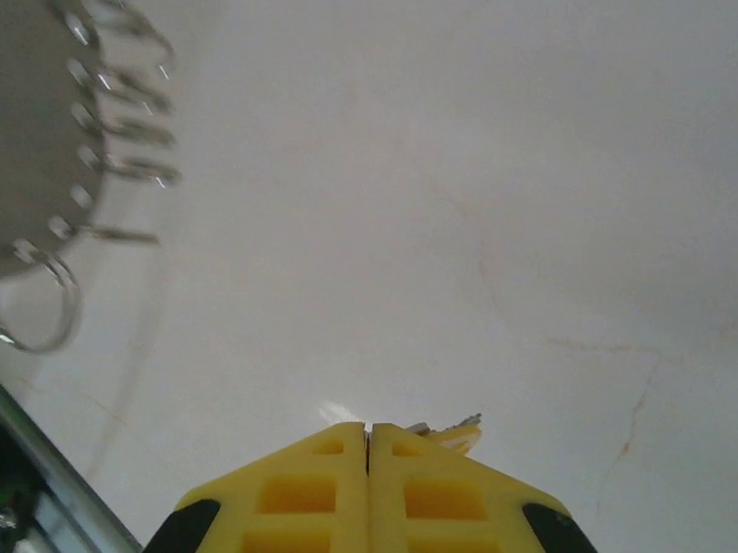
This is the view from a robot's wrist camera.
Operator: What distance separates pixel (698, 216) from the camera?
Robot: about 16.3 cm
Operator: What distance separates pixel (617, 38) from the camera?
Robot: about 18.0 cm
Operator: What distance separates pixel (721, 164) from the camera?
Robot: about 16.1 cm
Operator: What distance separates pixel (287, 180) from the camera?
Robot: about 25.3 cm
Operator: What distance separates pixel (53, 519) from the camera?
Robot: about 33.9 cm
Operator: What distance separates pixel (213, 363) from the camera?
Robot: about 27.1 cm
